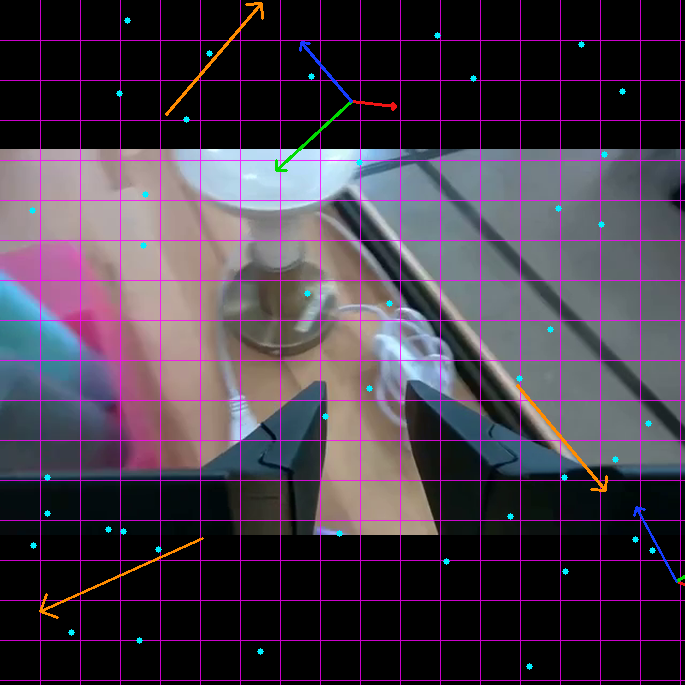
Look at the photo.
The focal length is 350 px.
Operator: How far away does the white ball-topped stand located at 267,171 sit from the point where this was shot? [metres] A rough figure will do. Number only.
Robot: 0.16
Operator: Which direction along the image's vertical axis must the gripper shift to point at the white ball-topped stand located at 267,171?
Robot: up
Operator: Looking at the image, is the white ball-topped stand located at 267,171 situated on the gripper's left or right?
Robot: left
